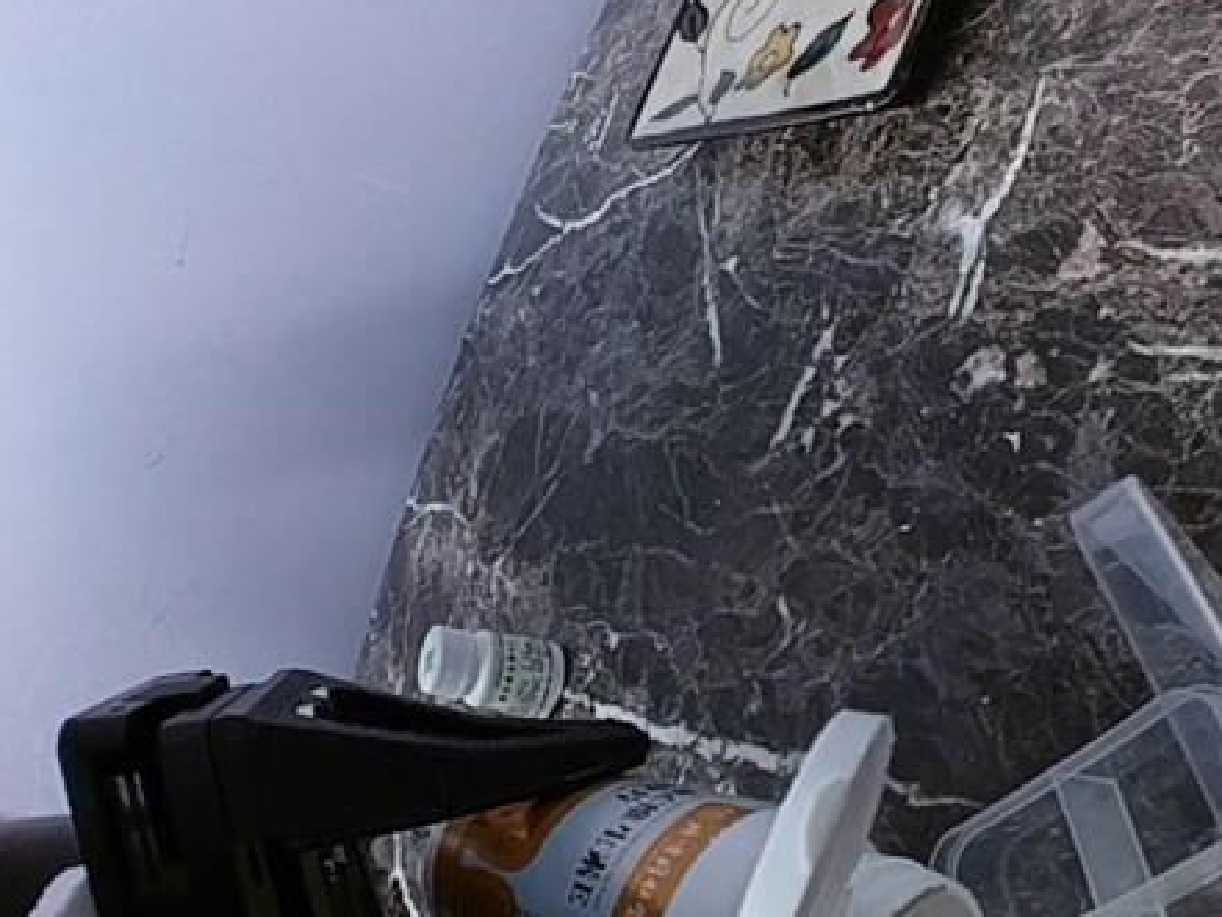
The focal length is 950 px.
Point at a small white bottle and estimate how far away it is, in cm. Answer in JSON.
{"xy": [477, 669], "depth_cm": 32.8}
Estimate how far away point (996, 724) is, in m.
0.183
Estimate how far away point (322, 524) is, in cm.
65.2
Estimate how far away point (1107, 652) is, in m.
0.166
